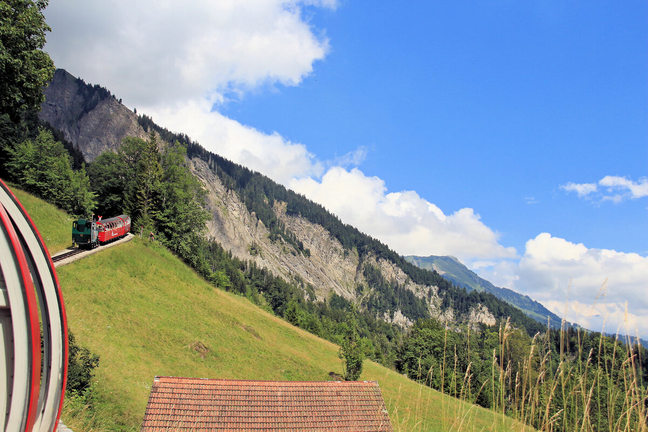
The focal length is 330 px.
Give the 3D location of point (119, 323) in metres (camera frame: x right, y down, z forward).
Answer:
(-14.19, 7.48, 23.19)

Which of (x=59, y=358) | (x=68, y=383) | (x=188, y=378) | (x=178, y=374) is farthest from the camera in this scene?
(x=178, y=374)

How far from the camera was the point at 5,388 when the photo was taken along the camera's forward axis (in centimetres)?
362

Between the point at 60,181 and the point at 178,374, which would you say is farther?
the point at 60,181

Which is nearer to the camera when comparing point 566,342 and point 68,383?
point 566,342

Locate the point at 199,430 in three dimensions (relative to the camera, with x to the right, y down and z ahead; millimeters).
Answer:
(-5292, 9103, 14203)

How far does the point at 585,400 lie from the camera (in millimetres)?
3031

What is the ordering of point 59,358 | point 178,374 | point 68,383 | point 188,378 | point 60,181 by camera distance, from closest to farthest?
1. point 59,358
2. point 68,383
3. point 188,378
4. point 178,374
5. point 60,181

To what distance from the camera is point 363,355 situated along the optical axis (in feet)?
104

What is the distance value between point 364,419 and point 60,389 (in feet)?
51.3

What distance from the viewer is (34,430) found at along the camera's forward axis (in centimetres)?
386

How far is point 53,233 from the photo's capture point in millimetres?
29328

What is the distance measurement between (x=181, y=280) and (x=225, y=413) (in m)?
23.3

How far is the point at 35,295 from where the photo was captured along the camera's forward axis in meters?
3.98

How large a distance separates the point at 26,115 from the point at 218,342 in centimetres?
4782

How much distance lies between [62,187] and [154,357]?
84.3ft

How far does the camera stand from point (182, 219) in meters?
44.5

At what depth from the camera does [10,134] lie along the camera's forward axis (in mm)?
41656

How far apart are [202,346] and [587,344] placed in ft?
93.5

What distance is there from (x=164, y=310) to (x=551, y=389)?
30614 millimetres

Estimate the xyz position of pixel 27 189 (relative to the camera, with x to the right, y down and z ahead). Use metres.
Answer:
(-31.64, -2.85, 35.62)

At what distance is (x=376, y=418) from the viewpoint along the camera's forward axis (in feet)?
54.0

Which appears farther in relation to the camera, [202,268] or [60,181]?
[202,268]
